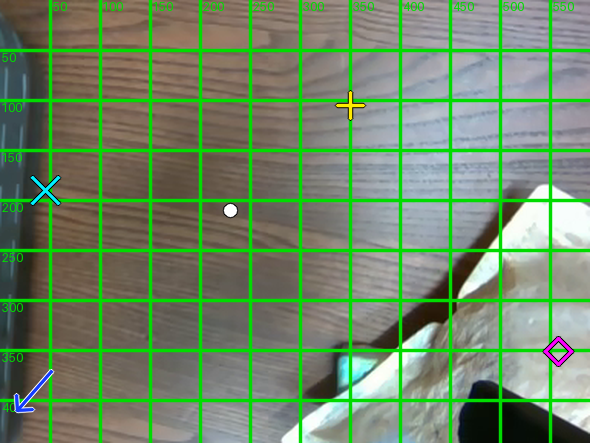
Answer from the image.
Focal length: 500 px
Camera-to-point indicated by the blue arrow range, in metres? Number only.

0.339

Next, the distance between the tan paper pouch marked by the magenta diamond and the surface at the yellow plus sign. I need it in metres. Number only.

0.177

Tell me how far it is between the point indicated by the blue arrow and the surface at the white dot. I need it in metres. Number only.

0.218

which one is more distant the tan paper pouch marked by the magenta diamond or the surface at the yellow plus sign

surface at the yellow plus sign

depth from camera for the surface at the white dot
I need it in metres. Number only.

0.334

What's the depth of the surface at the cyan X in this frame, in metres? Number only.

0.336

